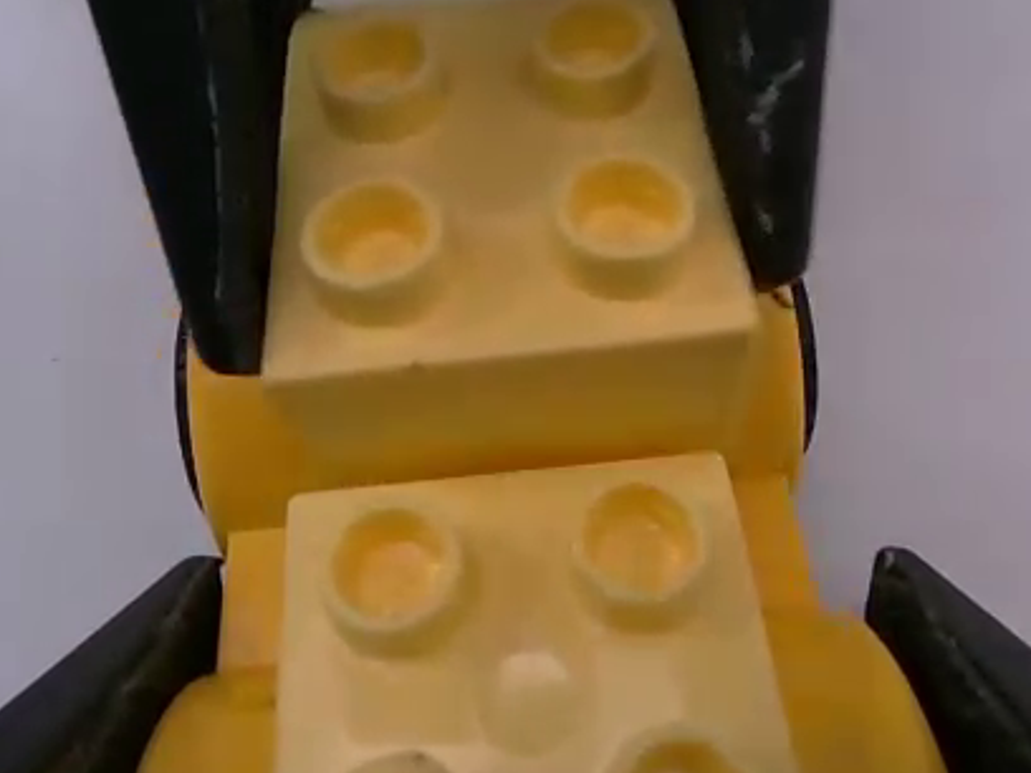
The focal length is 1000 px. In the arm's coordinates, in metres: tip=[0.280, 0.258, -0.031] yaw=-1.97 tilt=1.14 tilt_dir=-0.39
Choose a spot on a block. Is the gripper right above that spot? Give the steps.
Block: at (526, 655)
Where the gripper would land: (556, 612)
Error right in the picture ≈ 0.000 m
Error up in the picture ≈ -0.013 m
Picture right, in the arm's axes = (cos(yaw), sin(yaw)) = (cos(-1.97), sin(-1.97)) = (-0.389, -0.921)
Picture up, in the arm's axes = (-sin(yaw), cos(yaw)) = (0.921, -0.389)
Move = error right × picture right + error up × picture up = 0.000 × (-0.389, -0.921) + (-0.013) × (0.921, -0.389) = (-0.012, 0.005) m
New position = tip + move = (0.280, 0.258) + (-0.012, 0.005) = (0.268, 0.263) m
Length of the move = √((-0.012)² + 0.005²) = 0.013 m
Lined up (within 0.02 m)? 0.013 < 0.02, so yes
